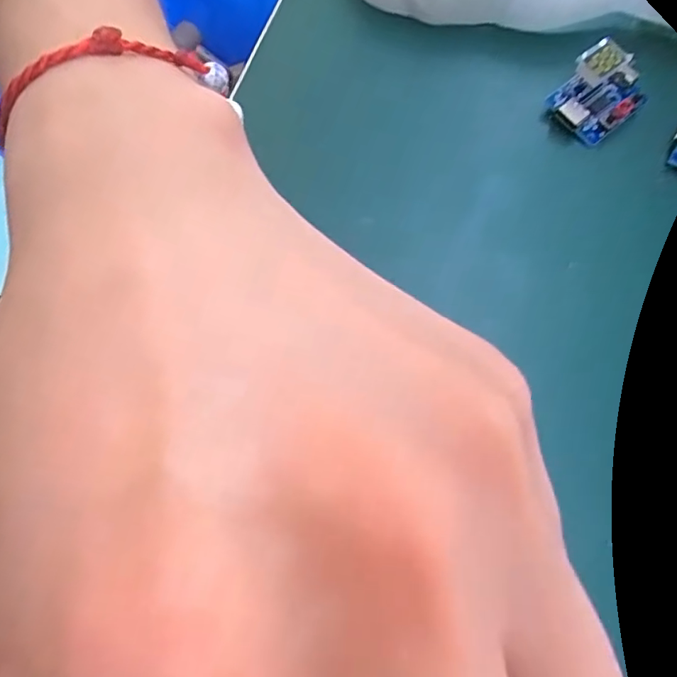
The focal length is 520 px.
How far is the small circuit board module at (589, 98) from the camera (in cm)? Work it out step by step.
Edges: (631, 53), (569, 133)
Physical size ≈ 3.2 cm
Size in pixels = sqrt((631 - 569)^2 + (133 - 53)^2) = 101 px
Distance = focal length * physical size / size in pixels = 520 * 3.2 / 101 = 16.5 cm
